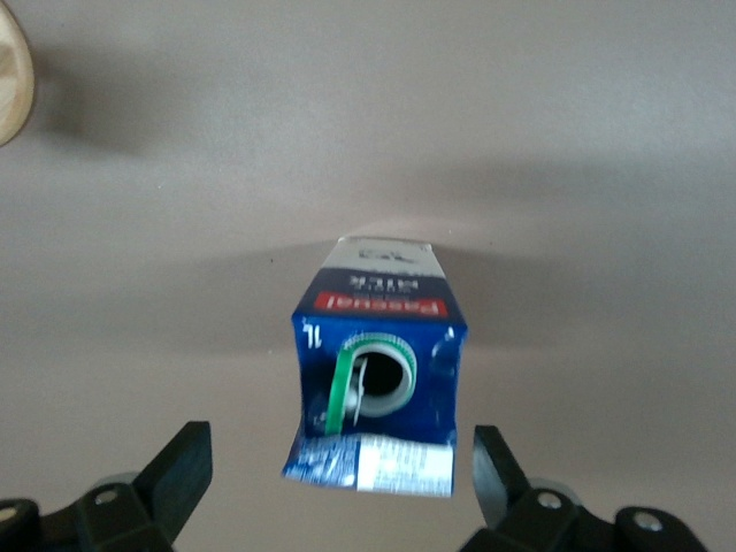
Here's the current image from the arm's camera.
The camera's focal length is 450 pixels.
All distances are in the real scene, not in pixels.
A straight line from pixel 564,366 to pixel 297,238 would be 25 cm long.
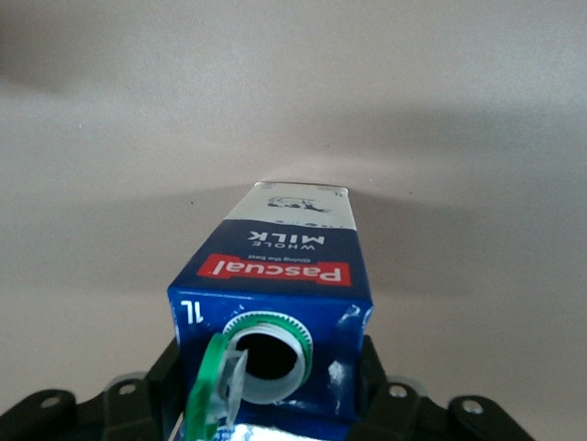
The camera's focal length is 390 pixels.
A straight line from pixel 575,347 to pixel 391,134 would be 26 cm long.
